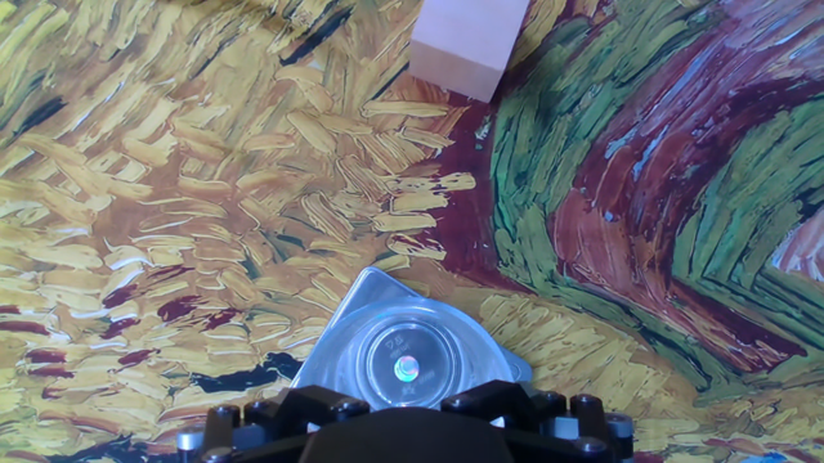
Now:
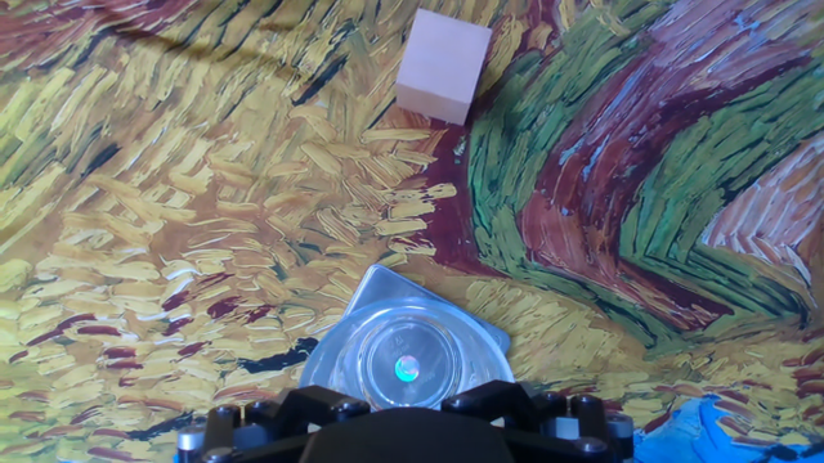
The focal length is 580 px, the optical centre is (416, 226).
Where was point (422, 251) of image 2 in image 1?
[429, 254]
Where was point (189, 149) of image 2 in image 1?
[150, 111]
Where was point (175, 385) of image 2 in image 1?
[112, 400]
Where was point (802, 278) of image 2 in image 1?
out of view
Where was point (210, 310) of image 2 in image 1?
[161, 311]
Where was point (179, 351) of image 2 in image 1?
[120, 359]
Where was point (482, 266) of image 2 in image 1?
[501, 278]
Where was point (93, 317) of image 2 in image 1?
[16, 309]
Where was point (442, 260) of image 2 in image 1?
[452, 267]
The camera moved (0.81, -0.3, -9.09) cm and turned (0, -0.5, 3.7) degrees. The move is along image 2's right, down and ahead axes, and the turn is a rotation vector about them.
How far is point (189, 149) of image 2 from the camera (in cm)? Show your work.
Same point in image 1: (150, 111)
Lens distortion: small
With the camera's turn undone = (150, 111) rotated by (0, 0.5, -3.7) degrees = (149, 129)
Disparity in x = 149 - 189 = -40 px
Pixels from centre = 149 - 416 = -267 px
Depth = (focal length * move right - pixels from centre * move ahead) / disparity = (580 * 0.81 - (-267) * (-9.09)) / (-40) = (469.8 - 2427.03) / (-40) = -1957.23 / (-40) = 48.9 cm
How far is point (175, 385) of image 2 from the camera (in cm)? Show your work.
Same point in image 1: (112, 400)
Lens distortion: small
With the camera's turn undone = (112, 400) rotated by (0, 0.5, -3.7) degrees = (130, 418)
Disparity in x = 130 - 175 = -45 px
Pixels from centre = 130 - 416 = -286 px
Depth = (focal length * move right - pixels from centre * move ahead) / disparity = (580 * 0.81 - (-286) * (-9.09)) / (-45) = (469.8 - 2599.74) / (-45) = -2129.94 / (-45) = 47.3 cm
